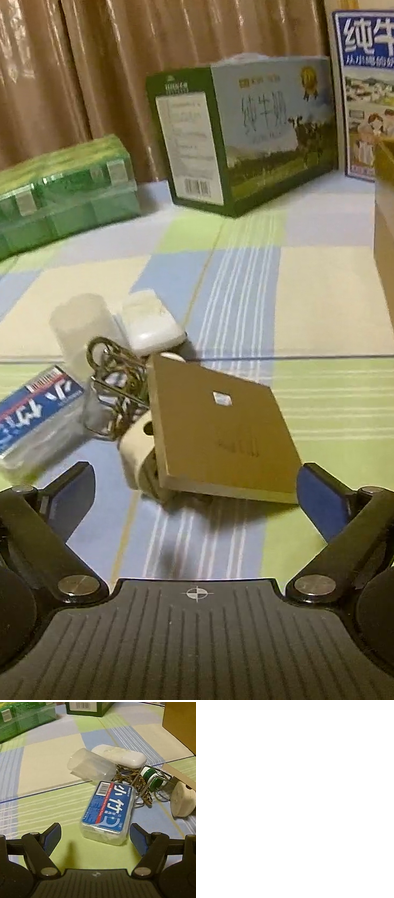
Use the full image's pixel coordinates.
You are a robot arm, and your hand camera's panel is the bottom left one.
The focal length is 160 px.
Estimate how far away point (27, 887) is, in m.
0.048
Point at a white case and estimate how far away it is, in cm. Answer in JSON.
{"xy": [119, 756], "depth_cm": 27.2}
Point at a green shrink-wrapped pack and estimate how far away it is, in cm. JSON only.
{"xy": [12, 719], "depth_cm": 36.0}
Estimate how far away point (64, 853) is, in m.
0.184
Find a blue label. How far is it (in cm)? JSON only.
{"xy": [107, 813], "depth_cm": 18.8}
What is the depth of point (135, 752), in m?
0.272
